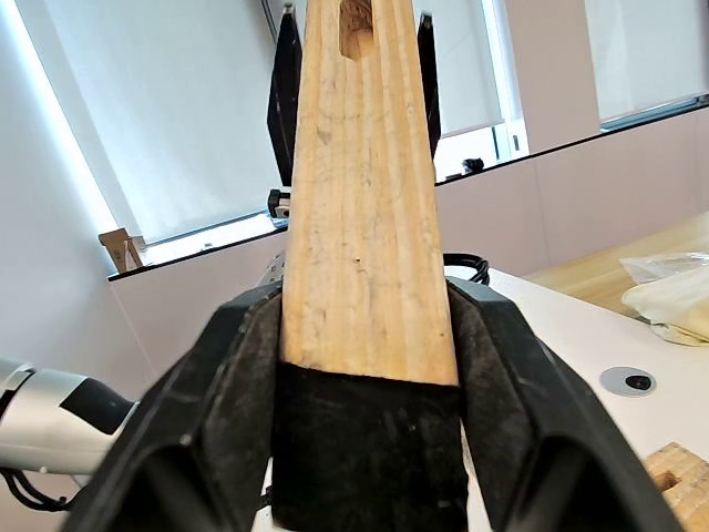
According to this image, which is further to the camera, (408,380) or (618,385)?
(618,385)

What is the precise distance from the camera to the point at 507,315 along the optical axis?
6.5cm

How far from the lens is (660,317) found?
19.38 inches

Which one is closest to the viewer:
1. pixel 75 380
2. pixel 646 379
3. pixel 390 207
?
pixel 390 207

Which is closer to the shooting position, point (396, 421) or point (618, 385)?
point (396, 421)

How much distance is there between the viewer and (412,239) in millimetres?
82

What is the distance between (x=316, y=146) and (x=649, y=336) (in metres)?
0.616

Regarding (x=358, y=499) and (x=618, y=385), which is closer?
(x=358, y=499)

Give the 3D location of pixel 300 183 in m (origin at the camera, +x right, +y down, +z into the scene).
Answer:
(-0.016, -0.025, 0.090)

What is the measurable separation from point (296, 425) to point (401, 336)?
0.030 m

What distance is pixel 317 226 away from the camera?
84 mm

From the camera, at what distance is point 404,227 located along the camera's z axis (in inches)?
3.27

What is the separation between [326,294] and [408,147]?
46 mm

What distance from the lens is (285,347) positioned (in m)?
0.075

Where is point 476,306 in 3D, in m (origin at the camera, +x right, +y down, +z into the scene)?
(0.024, 0.006, 0.069)

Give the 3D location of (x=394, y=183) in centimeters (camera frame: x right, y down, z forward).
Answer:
(0.9, -2.5, 8.7)

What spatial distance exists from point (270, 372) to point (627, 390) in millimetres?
508

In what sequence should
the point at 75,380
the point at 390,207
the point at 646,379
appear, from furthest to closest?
the point at 646,379 → the point at 75,380 → the point at 390,207

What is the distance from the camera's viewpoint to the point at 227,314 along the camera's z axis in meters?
0.067

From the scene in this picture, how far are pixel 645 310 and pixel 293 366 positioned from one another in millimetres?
644

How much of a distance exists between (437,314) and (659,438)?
0.429m

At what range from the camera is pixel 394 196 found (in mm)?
86

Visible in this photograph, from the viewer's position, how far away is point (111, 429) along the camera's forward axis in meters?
0.266
